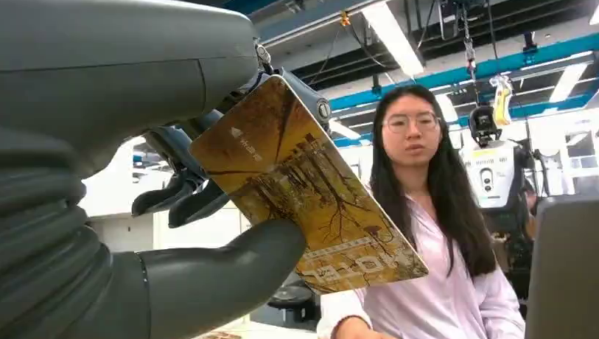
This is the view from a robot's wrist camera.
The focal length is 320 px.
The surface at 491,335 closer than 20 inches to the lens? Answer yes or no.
no
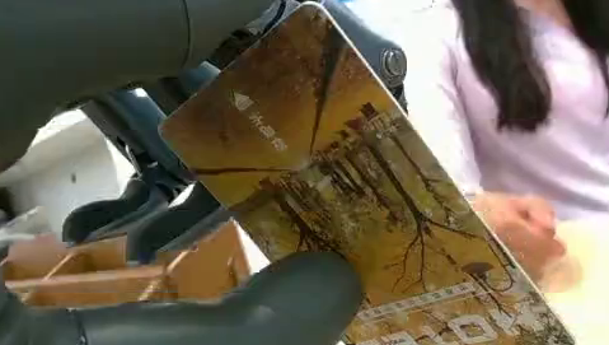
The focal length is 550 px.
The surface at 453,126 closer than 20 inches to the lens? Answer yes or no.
no
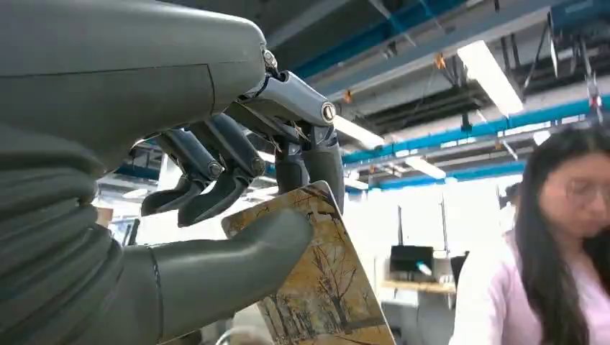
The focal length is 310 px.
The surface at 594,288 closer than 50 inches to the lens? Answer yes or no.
yes
